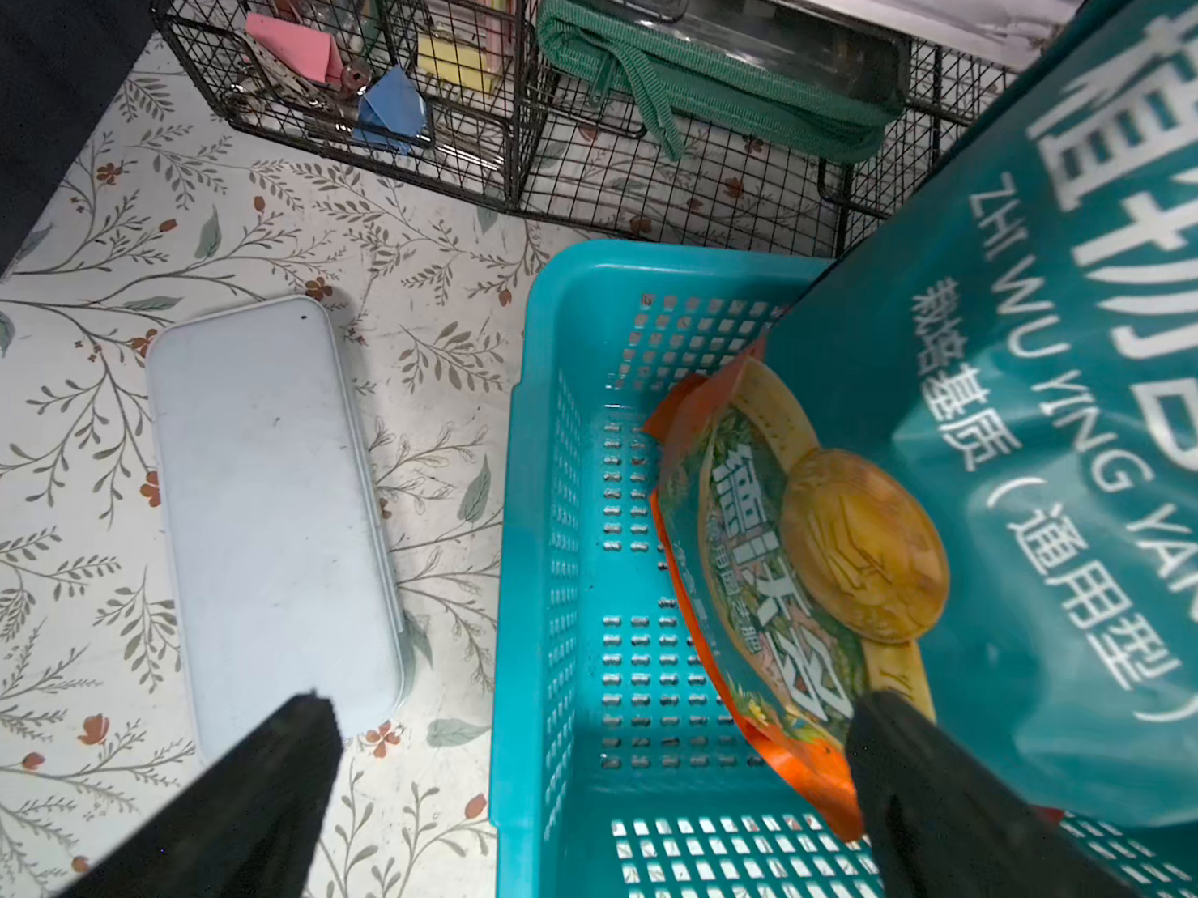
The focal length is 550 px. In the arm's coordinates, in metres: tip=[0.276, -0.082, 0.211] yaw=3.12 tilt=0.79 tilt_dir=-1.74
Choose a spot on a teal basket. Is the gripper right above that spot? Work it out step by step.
Teal basket: pixel (637, 805)
Where the gripper would land: (544, 655)
Gap right in the picture ~ 0.054 m
Gap up in the picture ~ -0.073 m
Picture right, in the arm's axes = (cos(yaw), sin(yaw)) = (cos(3.12), sin(3.12)) = (-1.000, 0.022)
Picture up, in the arm's axes = (-sin(yaw), cos(yaw)) = (-0.022, -1.000)
Move = gap right * picture right + gap up * picture up = 0.054 * (-1.000, 0.022) + (-0.073) * (-0.022, -1.000) = (-0.052, 0.074) m
New position = tip + move = (0.276, -0.082) + (-0.052, 0.074) = (0.224, -0.008) m
Distance to move = sqrt((-0.052)**2 + 0.074**2) = 0.090 m
Lined up (within 0.02 m)? 0.090 >= 0.02, so no
